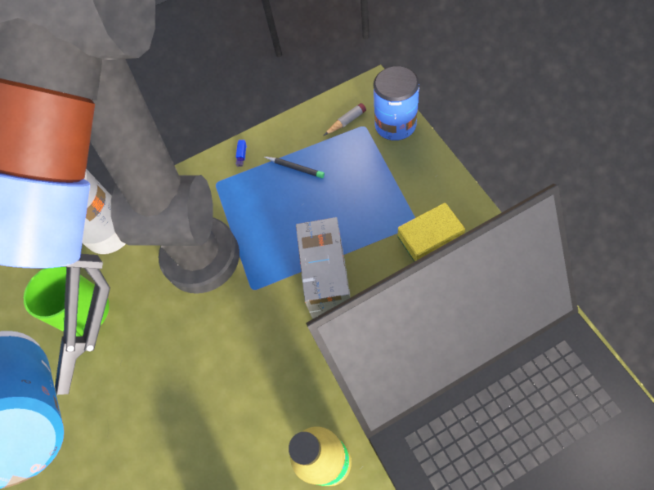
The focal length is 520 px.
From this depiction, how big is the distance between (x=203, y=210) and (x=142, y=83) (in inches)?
70.01

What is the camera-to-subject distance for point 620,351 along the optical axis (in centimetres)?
155.3

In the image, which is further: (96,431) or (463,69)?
(463,69)

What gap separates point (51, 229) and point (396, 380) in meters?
0.458

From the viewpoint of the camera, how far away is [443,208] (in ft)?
2.681

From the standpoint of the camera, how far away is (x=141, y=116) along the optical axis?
1.891ft

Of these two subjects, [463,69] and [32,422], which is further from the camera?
[463,69]

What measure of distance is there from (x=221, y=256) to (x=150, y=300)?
0.140m

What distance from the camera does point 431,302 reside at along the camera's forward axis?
2.110ft

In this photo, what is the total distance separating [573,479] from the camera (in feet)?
2.148

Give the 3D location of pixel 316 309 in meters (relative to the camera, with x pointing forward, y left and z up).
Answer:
(0.761, 0.015, -0.094)

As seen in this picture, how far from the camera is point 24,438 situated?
0.374m

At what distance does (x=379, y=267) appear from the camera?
82.2cm

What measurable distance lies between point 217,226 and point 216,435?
0.321 meters

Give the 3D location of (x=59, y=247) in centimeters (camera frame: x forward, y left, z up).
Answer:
(38.4, 19.8, -0.2)

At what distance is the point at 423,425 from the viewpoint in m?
0.702

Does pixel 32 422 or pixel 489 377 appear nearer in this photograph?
pixel 32 422

